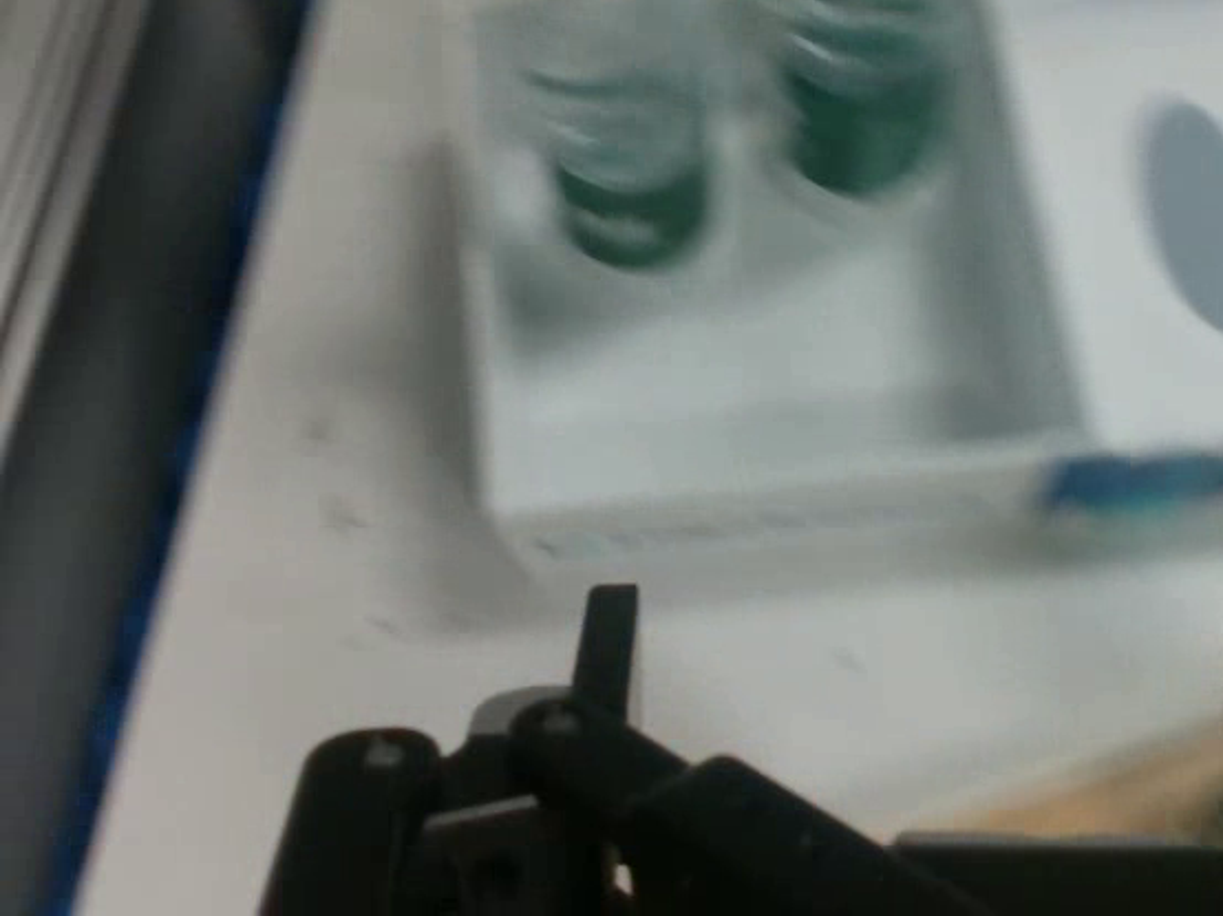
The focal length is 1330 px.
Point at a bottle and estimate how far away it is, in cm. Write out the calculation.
Position in the image: (614, 109)
Endpoints: (529, 91), (676, 52)
Size in pixels = sqrt((676 - 529)**2 + (91 - 52)**2) = 152 px
Actual size ~ 5.0 cm
Distance = focal length * actual size / size in pixels = 1330 * 5.0 / 152 = 43.8 cm
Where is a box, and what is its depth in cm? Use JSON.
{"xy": [1131, 303], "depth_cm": 43.1}
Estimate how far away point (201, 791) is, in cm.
47.0
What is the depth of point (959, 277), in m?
0.523
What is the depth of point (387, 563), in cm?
49.5
